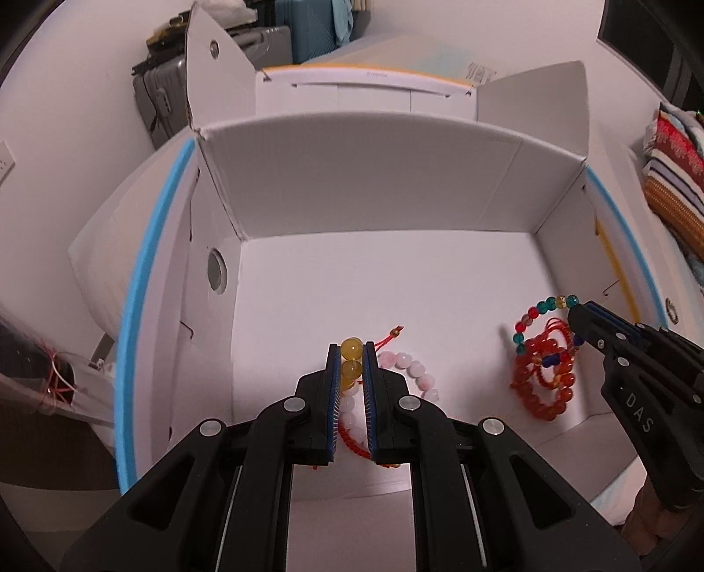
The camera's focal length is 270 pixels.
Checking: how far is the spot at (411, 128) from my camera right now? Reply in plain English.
Roughly 0.154 m.
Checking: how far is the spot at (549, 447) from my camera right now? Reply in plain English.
Roughly 0.160 m.
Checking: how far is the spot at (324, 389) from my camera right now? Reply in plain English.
Roughly 0.088 m.
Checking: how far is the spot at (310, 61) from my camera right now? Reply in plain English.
Roughly 0.624 m.
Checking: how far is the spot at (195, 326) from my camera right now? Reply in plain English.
Roughly 0.139 m.
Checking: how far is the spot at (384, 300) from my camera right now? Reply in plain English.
Roughly 0.218 m.
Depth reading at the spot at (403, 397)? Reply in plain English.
Close to 0.080 m.
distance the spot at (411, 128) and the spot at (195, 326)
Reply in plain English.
0.184 m
